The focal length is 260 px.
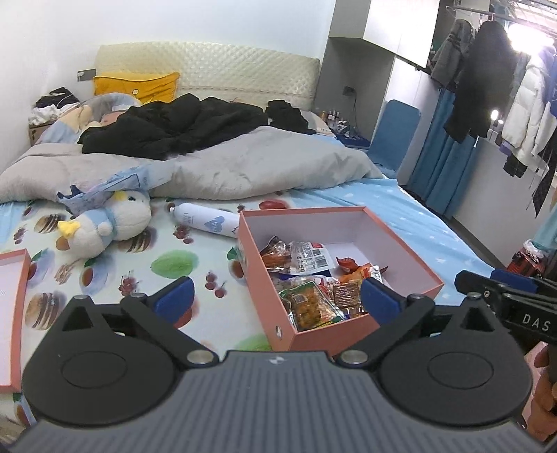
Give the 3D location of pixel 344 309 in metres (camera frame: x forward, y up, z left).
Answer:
(0.472, -0.177, -0.127)

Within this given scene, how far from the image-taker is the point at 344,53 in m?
1.942

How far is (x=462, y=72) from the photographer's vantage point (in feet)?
3.647

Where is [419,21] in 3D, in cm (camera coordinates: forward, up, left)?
(145.4, 163.5, -117.5)

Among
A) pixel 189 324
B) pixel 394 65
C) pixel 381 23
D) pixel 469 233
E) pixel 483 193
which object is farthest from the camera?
pixel 469 233

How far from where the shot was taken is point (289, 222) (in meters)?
0.605

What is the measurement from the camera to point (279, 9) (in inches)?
64.15

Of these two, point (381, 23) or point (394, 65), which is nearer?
point (381, 23)

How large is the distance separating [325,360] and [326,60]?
241.0cm

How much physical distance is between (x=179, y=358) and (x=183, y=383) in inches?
0.40

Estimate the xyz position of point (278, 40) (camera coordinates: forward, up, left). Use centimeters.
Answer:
(179.8, 146.8, 0.1)

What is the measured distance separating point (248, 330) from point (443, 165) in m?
2.487

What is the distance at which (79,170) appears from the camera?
625 millimetres

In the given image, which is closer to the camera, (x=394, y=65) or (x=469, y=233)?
(x=394, y=65)

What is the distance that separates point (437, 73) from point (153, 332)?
1.851 meters

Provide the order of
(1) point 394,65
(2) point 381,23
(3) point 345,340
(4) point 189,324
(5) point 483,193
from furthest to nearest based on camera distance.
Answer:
(5) point 483,193 → (1) point 394,65 → (2) point 381,23 → (4) point 189,324 → (3) point 345,340

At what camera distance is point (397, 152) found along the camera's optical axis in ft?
6.046

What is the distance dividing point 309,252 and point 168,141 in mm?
573

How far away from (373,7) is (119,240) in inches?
81.62

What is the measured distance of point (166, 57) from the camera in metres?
1.539

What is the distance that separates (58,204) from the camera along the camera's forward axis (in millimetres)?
597

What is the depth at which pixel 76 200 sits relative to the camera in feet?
1.499
